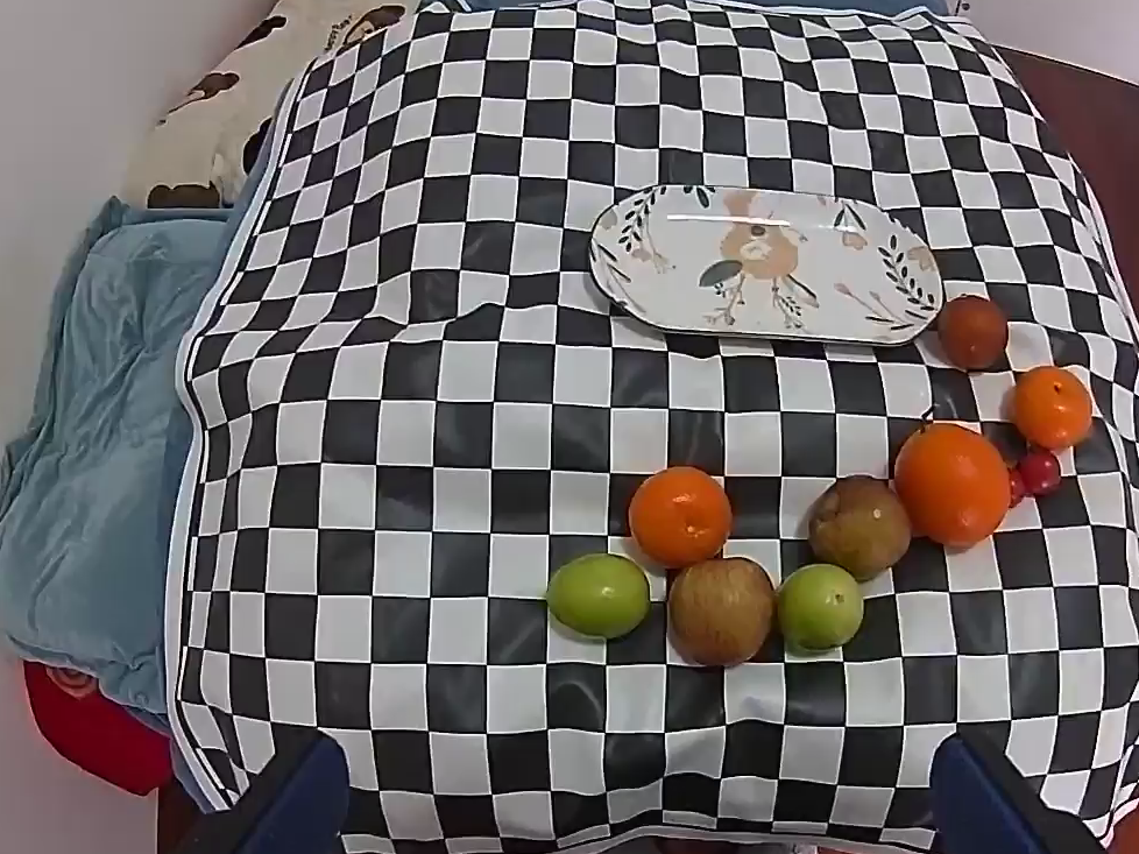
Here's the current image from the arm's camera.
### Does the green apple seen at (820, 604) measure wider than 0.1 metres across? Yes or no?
No.

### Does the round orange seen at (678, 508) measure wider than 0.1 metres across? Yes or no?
No.

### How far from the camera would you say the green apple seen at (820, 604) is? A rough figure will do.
Approx. 0.41 metres.

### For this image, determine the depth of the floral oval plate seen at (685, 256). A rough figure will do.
Approx. 0.53 metres.

